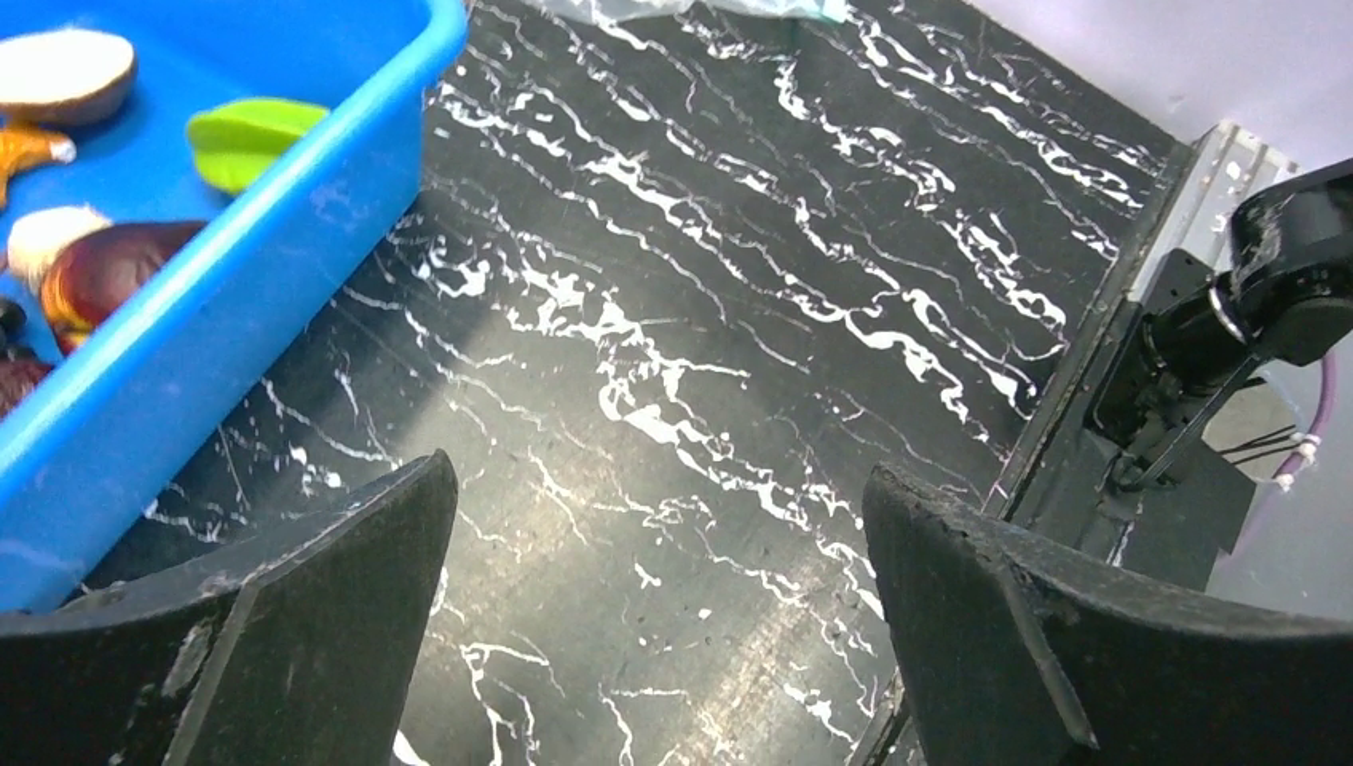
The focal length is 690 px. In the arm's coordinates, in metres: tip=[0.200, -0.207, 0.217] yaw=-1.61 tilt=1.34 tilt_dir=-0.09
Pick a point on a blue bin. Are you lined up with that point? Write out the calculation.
Blue bin: pixel (128, 418)
Going straight down, the gripper lands at: (565, 615)
Gap right in the image ≈ -0.176 m
Gap up in the image ≈ 0.053 m
Image right, in the arm's axes = (cos(yaw), sin(yaw)) = (cos(-1.61), sin(-1.61)) = (-0.039, -0.999)
Image up, in the arm's axes = (-sin(yaw), cos(yaw)) = (0.999, -0.039)
Move = gap right × image right + gap up × image up = -0.176 × (-0.039, -0.999) + 0.053 × (0.999, -0.039) = (0.060, 0.174) m
Goal = tip + move = (0.200, -0.207) + (0.060, 0.174) = (0.260, -0.033) m
Length of the move = √(0.060² + 0.174²) = 0.184 m
Lined up (within 0.02 m)? 0.184 ≥ 0.02, so no
